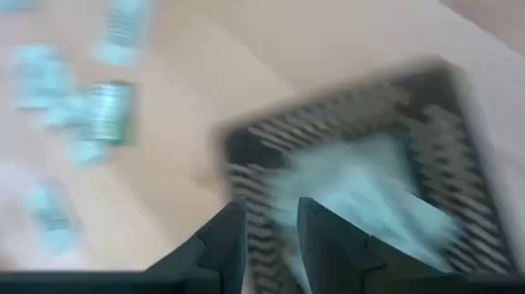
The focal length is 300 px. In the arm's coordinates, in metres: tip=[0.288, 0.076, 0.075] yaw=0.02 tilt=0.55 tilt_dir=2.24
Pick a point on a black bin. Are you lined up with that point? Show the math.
Black bin: at (257, 183)
Where the gripper would land: (311, 202)
Error right in the image ≈ -0.028 m
Error up in the image ≈ 0.013 m
Image right, in the arm's axes = (cos(yaw), sin(yaw)) = (cos(0.02), sin(0.02)) = (1.000, 0.020)
Image up, in the arm's axes = (-sin(yaw), cos(yaw)) = (-0.020, 1.000)
Move = error right · image right + error up · image up = -0.028 · (1.000, 0.020) + 0.013 · (-0.020, 1.000) = (-0.028, 0.012) m
Target = tip + move = (0.288, 0.076) + (-0.028, 0.012) = (0.260, 0.088) m
Distance to move = √((-0.028)² + 0.012²) = 0.030 m
Lined up (within 0.02 m)? 0.030 ≥ 0.02, so no
